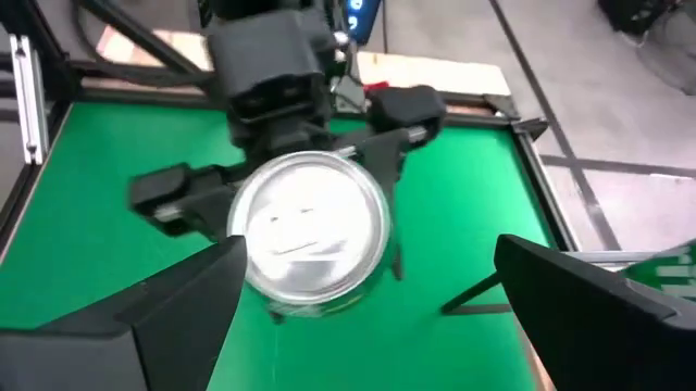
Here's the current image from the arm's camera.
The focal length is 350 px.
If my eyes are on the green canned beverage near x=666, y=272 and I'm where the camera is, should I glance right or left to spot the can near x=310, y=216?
Left.
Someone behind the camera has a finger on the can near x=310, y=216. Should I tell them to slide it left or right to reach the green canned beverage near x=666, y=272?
Right.
